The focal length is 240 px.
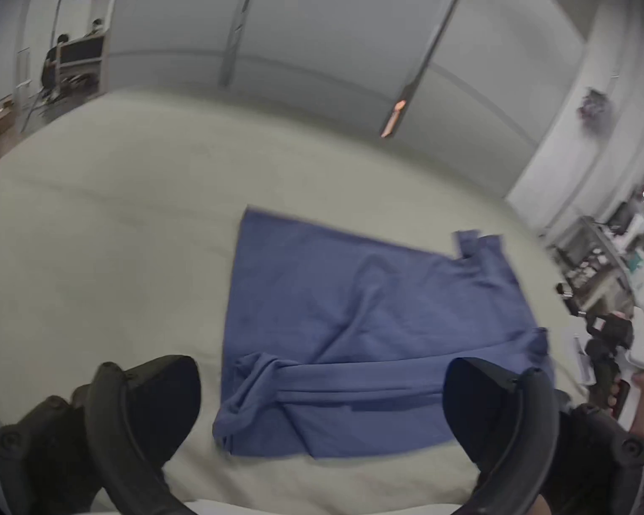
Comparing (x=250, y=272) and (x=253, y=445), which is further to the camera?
(x=250, y=272)

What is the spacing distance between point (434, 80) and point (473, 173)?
74.8cm

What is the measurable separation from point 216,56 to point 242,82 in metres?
0.234

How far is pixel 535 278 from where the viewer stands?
0.591m

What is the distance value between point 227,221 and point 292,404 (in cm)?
24.7

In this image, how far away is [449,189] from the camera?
0.753m

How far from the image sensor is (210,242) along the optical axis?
0.947 feet

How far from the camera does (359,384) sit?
0.778 ft

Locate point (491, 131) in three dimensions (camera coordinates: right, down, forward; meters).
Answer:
(1.148, -0.839, 1.200)

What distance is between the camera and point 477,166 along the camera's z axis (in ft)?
4.618

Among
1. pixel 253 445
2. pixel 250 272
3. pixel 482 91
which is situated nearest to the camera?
pixel 253 445

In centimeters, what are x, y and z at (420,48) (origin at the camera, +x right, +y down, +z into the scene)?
(53.8, -113.5, 89.4)

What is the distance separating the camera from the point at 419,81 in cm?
103.3

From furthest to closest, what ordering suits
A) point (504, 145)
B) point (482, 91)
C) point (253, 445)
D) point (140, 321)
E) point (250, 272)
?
point (504, 145) > point (482, 91) > point (250, 272) > point (140, 321) > point (253, 445)

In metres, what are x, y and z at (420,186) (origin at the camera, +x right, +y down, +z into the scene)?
(0.294, -0.210, 0.653)

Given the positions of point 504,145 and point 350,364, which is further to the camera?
point 504,145

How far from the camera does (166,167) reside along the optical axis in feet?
1.138

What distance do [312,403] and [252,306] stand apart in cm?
12.2

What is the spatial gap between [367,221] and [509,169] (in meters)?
1.779

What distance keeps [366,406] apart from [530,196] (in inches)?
108.81

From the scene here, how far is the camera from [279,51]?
0.943 m

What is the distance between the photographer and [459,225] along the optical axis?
58.0 centimetres

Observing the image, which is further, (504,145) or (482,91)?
(504,145)
